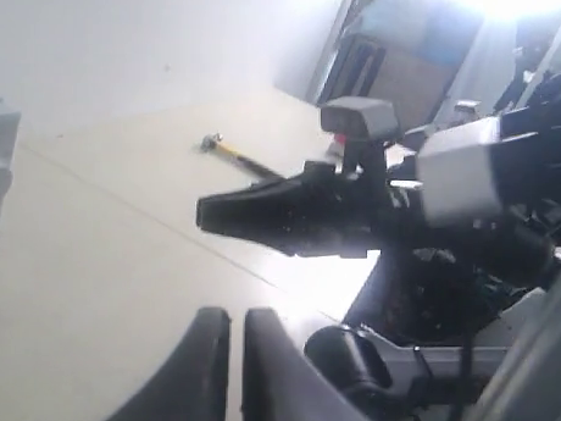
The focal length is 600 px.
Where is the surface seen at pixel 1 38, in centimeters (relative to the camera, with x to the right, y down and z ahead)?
(-49.3, -30.4, 104.5)

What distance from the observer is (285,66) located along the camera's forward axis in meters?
2.481

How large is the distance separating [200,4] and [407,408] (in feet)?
4.377

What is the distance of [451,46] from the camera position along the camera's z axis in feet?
10.236

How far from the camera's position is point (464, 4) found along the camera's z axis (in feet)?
10.018

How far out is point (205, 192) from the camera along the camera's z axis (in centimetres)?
130.7

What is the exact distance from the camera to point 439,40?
10.308ft

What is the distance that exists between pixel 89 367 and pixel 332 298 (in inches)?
18.37

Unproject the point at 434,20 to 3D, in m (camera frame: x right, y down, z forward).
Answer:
(0.782, -0.969, 3.130)

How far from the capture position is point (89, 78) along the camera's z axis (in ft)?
4.370

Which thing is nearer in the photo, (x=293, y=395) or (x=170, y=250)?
(x=293, y=395)

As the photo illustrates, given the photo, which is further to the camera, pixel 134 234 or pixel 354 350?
pixel 134 234

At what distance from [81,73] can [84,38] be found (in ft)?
0.264

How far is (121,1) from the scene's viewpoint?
1.318m

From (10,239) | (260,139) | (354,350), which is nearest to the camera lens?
(354,350)

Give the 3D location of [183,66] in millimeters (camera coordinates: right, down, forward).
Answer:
(-276, -410, 1700)

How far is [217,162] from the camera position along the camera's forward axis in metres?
1.496

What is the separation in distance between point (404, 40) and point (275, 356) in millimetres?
3309

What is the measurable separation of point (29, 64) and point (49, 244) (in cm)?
42.3

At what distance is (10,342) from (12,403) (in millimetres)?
97

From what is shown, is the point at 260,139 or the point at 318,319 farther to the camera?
the point at 260,139

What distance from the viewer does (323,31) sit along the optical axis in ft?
8.939

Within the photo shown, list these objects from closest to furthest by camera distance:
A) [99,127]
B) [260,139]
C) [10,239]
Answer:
[10,239]
[99,127]
[260,139]
